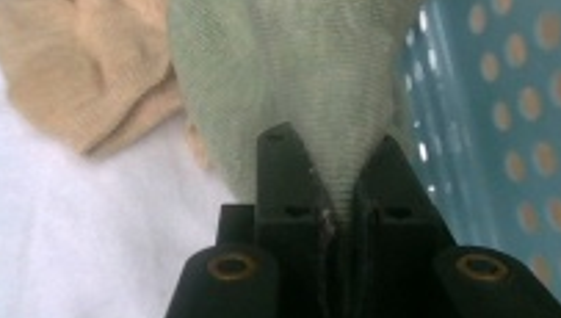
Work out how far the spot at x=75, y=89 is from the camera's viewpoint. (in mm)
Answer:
162 millimeters
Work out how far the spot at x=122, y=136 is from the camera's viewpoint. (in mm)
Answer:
162 millimeters
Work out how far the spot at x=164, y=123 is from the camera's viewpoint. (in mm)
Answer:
169 millimeters
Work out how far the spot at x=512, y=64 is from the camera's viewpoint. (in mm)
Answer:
167 millimeters
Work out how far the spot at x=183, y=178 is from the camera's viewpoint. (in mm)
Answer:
169 millimeters
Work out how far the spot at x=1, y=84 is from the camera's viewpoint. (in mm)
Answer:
167 millimeters
